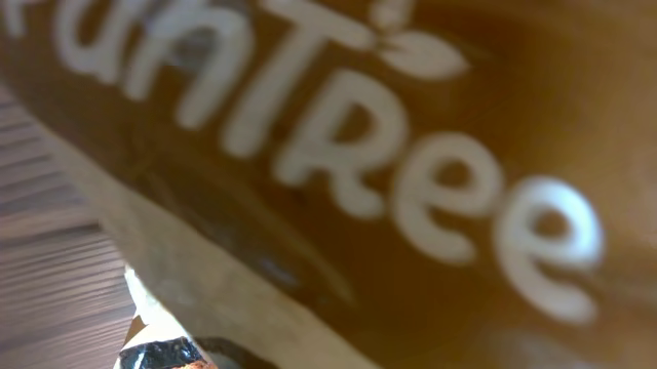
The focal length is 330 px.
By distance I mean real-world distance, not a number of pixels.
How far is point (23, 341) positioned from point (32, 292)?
40mm

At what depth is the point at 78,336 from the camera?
0.178 metres

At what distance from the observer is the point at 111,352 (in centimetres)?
19.5

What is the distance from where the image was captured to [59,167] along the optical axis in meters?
0.119

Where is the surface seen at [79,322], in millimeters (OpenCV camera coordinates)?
(-130, 71, 171)

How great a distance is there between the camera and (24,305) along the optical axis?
0.502 ft

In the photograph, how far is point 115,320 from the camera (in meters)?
0.179

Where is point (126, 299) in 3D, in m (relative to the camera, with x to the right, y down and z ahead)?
(-0.106, 0.060, 0.173)

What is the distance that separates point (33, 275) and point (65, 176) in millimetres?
57

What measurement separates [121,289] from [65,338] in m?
0.047

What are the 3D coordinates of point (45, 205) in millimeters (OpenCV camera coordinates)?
(-109, 8, 126)

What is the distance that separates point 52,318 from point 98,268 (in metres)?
0.041

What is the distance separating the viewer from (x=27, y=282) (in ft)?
0.478

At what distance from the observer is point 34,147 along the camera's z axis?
0.112 m

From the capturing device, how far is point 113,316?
0.177m

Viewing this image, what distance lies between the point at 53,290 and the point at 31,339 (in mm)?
41

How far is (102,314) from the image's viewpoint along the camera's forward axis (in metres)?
0.173

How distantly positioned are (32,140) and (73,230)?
43 millimetres
